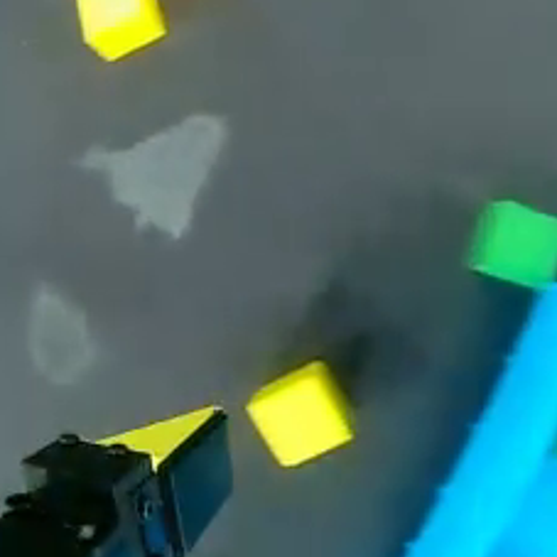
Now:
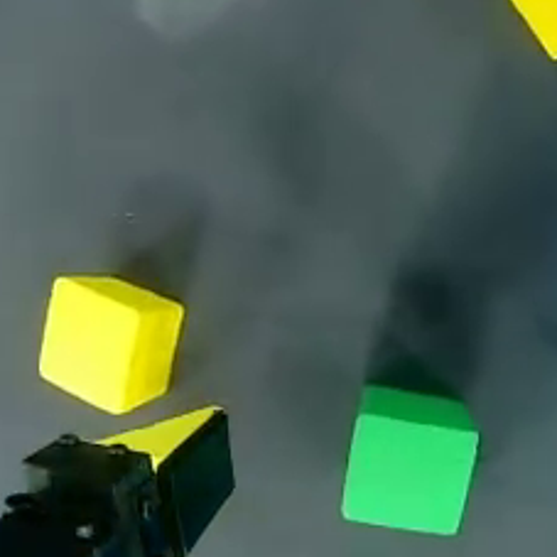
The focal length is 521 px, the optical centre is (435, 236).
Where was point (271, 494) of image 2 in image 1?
out of view
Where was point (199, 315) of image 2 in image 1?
hidden
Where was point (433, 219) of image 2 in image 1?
[218, 526]
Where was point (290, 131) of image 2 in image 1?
hidden
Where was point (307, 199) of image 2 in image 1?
hidden
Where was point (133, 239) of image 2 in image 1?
hidden
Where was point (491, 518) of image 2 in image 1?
out of view
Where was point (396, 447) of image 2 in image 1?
out of view
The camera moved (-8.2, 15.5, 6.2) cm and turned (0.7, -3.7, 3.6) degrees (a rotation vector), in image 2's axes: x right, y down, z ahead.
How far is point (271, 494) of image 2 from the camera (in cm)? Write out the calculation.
Match in image 1: out of view, so can't triangulate
Estimated depth ≈ 14.2 cm
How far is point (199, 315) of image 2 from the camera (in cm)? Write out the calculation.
Match in image 1: hidden, so can't triangulate
Estimated depth ≈ 14.5 cm
